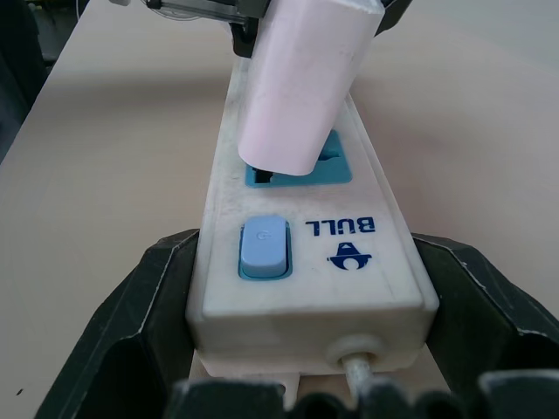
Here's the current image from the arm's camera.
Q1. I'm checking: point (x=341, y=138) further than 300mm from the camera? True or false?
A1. False.

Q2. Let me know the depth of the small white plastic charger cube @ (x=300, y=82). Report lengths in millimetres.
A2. That's 82mm.

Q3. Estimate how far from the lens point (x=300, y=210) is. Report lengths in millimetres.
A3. It's 94mm away.

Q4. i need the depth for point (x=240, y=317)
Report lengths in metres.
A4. I'd estimate 0.072m.

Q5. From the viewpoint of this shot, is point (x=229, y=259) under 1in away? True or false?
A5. False.

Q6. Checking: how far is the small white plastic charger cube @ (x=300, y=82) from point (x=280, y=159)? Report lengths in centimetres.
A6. ~2.1cm

